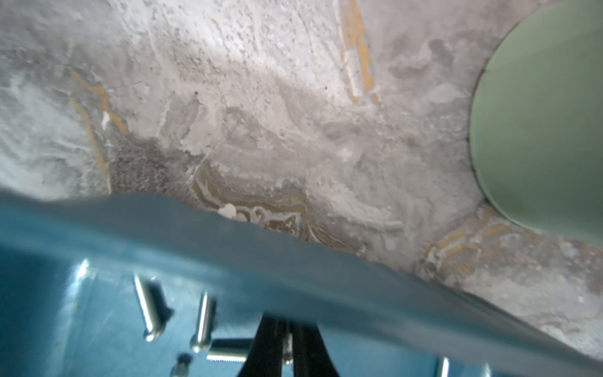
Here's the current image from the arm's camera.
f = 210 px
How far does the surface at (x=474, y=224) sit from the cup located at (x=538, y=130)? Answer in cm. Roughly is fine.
5 cm.

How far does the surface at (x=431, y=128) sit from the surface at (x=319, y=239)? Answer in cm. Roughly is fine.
7 cm.

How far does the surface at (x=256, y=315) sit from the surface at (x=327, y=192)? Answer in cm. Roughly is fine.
7 cm.

